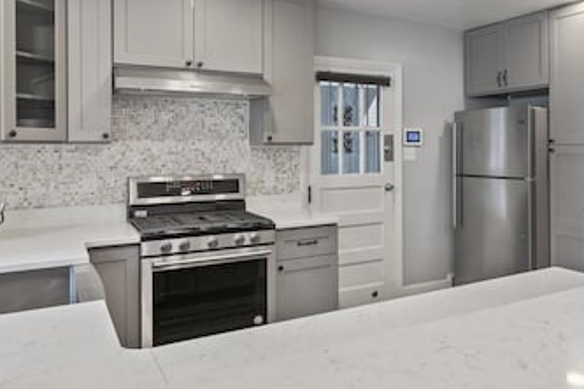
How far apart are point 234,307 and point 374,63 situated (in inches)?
82.1

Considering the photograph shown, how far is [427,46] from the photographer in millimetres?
4099

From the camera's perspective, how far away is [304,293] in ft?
10.5

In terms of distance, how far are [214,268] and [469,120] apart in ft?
7.39

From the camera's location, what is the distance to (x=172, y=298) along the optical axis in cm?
281

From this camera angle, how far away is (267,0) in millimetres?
3223

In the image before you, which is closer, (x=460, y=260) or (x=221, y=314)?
(x=221, y=314)

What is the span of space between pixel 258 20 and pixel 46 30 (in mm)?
1161

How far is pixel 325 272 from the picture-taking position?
3251 mm

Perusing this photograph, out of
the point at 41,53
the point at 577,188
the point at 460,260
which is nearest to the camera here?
the point at 41,53

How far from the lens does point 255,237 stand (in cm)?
299

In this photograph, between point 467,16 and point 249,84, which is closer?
point 249,84

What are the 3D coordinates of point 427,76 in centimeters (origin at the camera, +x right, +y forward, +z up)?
(113, 412, 99)

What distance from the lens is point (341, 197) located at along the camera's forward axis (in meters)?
3.91

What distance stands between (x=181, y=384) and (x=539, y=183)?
3.43 m

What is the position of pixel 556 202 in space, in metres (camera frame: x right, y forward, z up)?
(1.84, 3.41, -0.05)

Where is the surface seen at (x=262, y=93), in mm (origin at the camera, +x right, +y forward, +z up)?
(-166, 3152, 623)

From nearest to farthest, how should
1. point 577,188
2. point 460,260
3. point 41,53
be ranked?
point 41,53, point 577,188, point 460,260

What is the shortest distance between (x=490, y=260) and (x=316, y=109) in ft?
5.64

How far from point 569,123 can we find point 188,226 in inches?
99.8

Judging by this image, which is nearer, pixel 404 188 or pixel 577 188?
pixel 577 188

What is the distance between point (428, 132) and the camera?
418 cm

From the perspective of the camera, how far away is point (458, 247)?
4.12 metres
